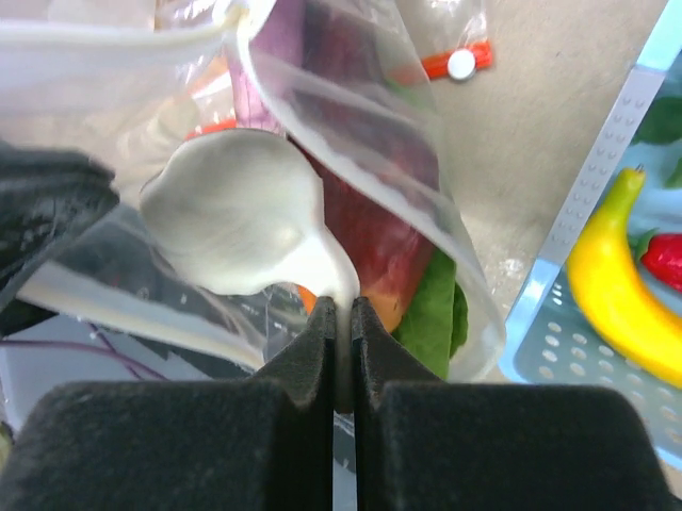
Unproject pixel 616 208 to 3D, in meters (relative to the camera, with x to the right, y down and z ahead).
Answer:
(0.136, -0.027, 0.209)

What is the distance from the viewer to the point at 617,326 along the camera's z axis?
0.714ft

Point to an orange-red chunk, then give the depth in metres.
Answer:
[373,250], 0.158 metres

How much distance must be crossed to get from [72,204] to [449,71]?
0.221 m

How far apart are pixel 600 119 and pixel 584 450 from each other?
0.245 m

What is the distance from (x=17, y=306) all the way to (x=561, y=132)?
45.0 cm

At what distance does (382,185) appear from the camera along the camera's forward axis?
0.147 m

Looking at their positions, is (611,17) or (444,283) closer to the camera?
(444,283)

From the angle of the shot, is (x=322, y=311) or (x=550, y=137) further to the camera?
(x=550, y=137)

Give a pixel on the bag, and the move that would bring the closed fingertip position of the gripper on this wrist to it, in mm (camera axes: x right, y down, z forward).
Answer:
(368,144), offset (9, -60, 7)

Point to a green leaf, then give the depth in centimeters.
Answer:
[431, 315], 16.5 centimeters

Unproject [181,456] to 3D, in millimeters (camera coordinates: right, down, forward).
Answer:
(-12, 14, 31)

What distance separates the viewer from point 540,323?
24.7 centimetres

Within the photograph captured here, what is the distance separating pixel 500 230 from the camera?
268 millimetres

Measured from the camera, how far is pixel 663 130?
0.207 meters

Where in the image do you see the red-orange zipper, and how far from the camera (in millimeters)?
[436,67], 251 millimeters

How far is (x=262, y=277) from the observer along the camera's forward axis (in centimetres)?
14.9

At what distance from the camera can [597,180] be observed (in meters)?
0.162

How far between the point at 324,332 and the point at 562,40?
215 mm

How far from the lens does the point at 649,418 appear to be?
0.650 feet

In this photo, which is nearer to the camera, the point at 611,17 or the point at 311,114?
the point at 311,114
